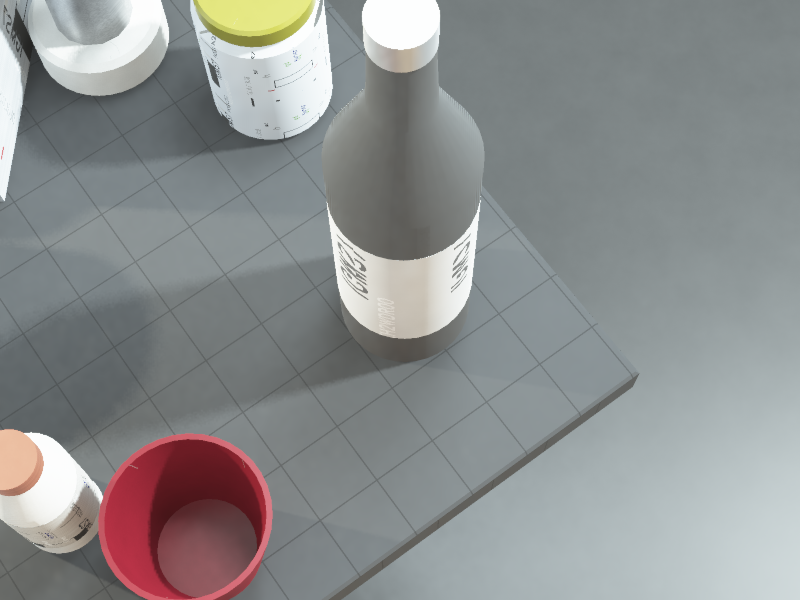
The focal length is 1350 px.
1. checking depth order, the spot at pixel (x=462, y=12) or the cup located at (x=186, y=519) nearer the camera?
The cup located at (x=186, y=519)
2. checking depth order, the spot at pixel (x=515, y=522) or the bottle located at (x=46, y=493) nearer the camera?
The bottle located at (x=46, y=493)
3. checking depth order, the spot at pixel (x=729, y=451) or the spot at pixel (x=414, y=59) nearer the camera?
The spot at pixel (x=414, y=59)
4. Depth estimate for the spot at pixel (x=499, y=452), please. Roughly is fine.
30 inches
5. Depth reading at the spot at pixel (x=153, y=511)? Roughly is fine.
29 inches
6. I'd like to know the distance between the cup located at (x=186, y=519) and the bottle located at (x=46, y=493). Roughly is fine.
4 inches
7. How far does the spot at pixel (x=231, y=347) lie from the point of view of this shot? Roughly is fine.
31 inches
